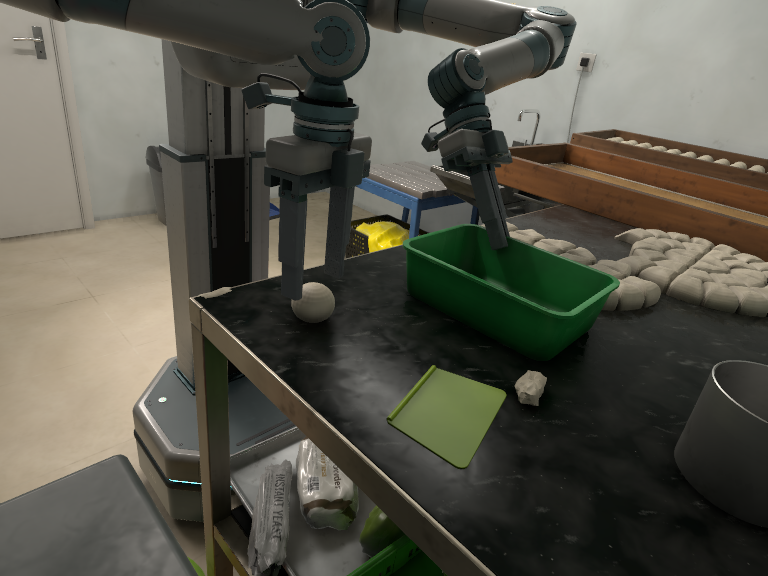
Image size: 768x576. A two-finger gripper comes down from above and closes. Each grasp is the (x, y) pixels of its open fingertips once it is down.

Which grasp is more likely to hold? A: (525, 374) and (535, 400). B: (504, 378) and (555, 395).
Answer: B

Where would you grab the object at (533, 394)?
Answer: [[505, 383], [551, 401]]

